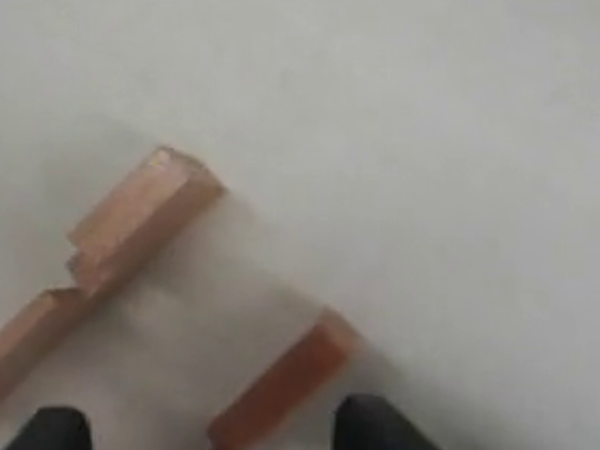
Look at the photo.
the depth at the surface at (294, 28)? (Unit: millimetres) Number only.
164
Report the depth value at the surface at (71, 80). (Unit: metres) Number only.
0.166
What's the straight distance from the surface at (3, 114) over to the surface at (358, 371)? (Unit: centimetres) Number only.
7.0
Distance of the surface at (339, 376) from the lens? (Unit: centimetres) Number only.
16.2
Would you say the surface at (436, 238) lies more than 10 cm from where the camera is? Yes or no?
Yes
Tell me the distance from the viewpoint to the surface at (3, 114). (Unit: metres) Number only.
0.167
